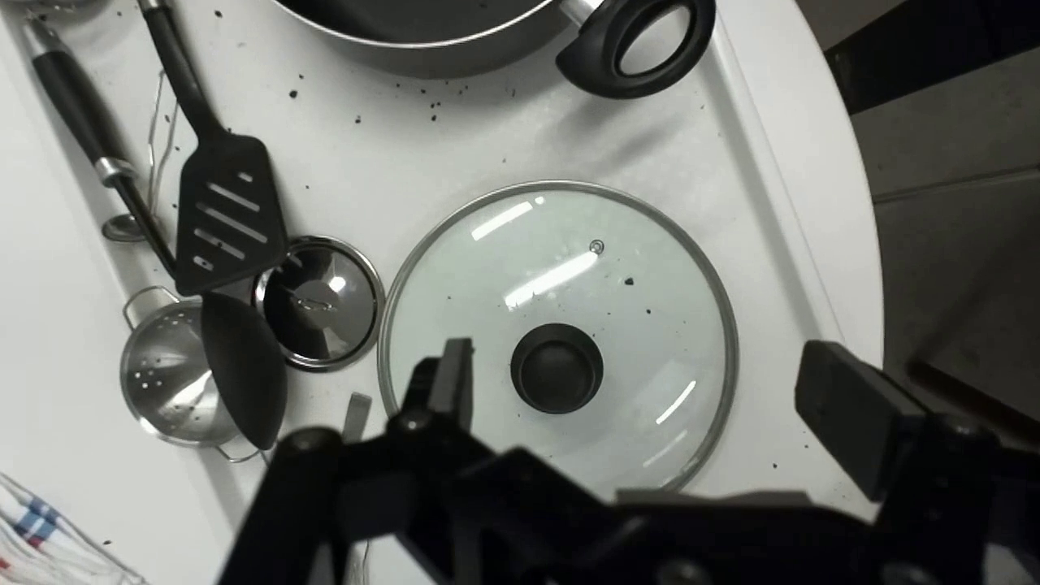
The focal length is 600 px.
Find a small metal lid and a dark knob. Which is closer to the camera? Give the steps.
Small metal lid: pixel (319, 297), depth ≈ 44.0 cm
Dark knob: pixel (557, 360), depth ≈ 38.1 cm
Depths: 38.1 < 44.0
Closer: dark knob
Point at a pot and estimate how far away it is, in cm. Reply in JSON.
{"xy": [424, 45], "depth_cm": 33.6}
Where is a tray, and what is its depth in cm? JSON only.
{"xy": [392, 145], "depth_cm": 43.3}
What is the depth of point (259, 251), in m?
0.429
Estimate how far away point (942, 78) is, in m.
0.566
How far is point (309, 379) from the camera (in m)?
0.451
